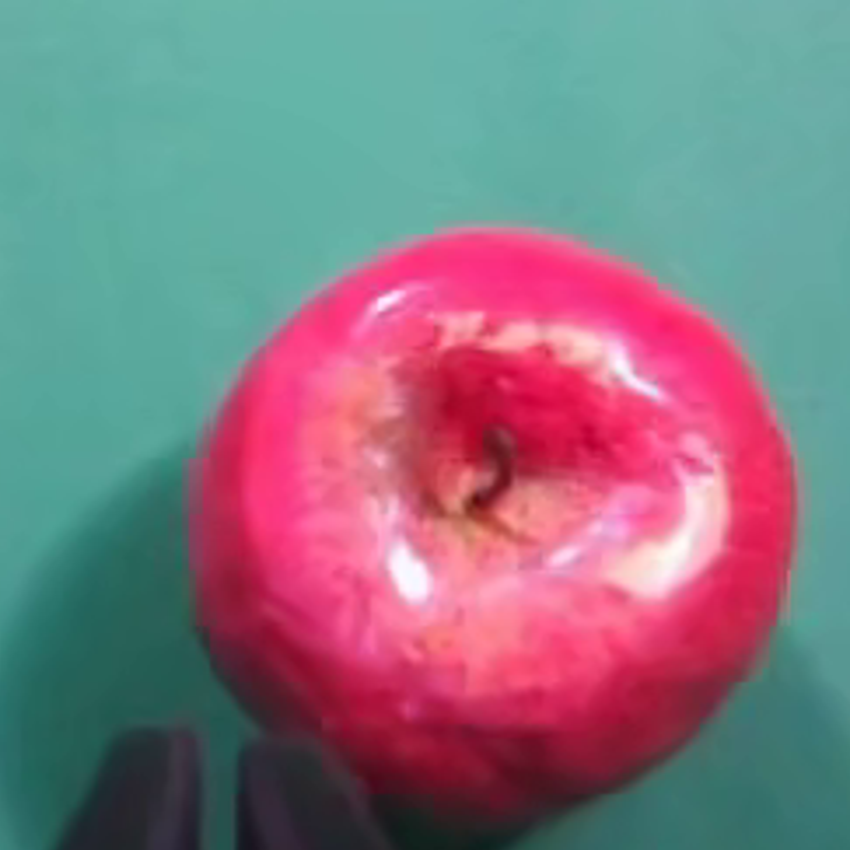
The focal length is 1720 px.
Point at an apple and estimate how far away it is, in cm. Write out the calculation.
Position in the image: (494, 491)
Opposite edges: (247, 369), (739, 677)
Span in the image = sqrt((739 - 247)^2 + (677 - 369)^2) = 580 px
True span ≈ 6.9 cm
Depth = focal length * true span / span in the image = 1720 * 6.9 / 580 = 20.5 cm
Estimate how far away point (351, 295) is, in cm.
21.5
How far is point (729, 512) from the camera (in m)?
0.203
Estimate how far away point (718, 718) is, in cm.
26.4
